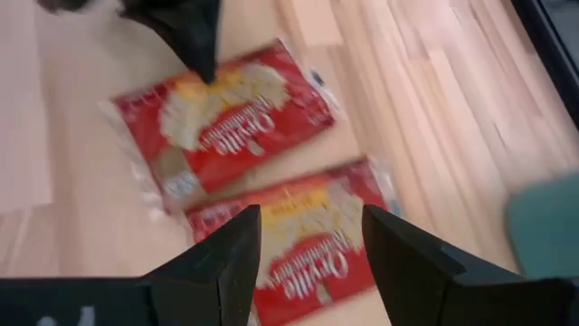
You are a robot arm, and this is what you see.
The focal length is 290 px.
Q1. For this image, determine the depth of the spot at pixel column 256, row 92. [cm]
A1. About 25.2 centimeters.

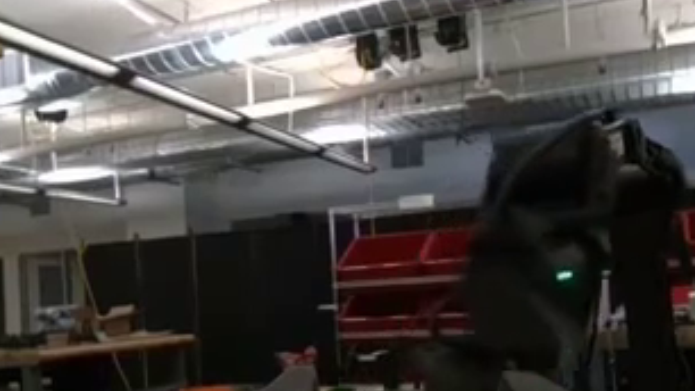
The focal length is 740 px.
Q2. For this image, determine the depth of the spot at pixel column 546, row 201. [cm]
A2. About 46.1 centimeters.

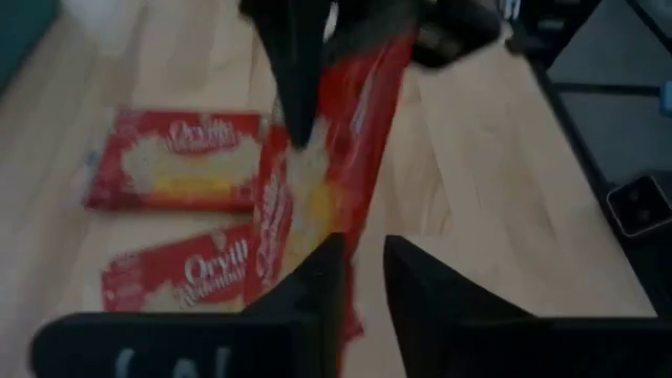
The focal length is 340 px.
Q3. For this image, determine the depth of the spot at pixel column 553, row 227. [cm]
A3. About 30.0 centimeters.

